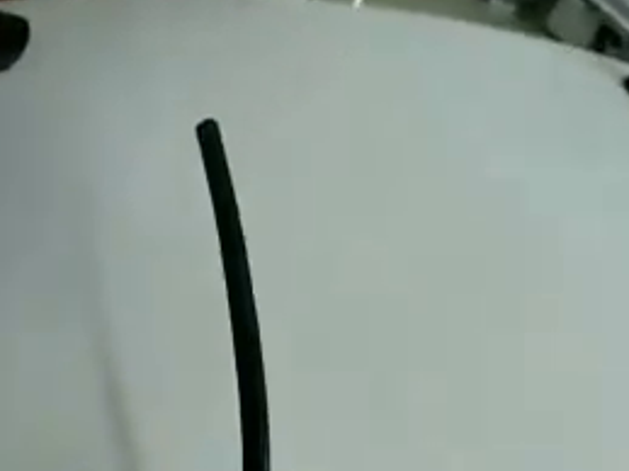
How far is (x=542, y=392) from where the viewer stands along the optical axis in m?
0.248

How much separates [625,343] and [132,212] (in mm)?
314

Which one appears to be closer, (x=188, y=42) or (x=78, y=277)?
(x=78, y=277)

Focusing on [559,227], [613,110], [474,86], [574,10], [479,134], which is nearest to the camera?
[559,227]

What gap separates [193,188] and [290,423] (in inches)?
5.17

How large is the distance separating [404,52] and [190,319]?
335 millimetres

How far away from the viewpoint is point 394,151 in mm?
336

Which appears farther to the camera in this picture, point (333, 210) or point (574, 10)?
point (574, 10)

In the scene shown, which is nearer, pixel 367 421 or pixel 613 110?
pixel 367 421

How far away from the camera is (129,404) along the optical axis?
0.182 metres

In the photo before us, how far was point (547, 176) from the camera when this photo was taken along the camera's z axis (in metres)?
0.386

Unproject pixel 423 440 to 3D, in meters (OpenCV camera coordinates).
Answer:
(0.050, 0.089, 0.211)

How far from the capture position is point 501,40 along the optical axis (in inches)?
21.93

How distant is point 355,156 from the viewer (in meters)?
0.319

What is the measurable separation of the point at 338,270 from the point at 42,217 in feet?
0.487

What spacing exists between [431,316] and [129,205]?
0.162 m

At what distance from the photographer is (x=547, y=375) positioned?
25.6 cm

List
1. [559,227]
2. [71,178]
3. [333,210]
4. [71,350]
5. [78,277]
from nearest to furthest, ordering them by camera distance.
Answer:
[71,350] < [78,277] < [71,178] < [333,210] < [559,227]

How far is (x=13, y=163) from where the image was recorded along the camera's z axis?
0.773 feet

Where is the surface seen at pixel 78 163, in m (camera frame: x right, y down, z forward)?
(-0.123, -0.038, 0.249)

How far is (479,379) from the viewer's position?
24.1 cm

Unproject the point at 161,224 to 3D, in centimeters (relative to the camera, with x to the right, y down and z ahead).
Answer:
(-7.4, -0.5, 24.1)

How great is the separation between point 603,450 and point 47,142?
35.3 centimetres
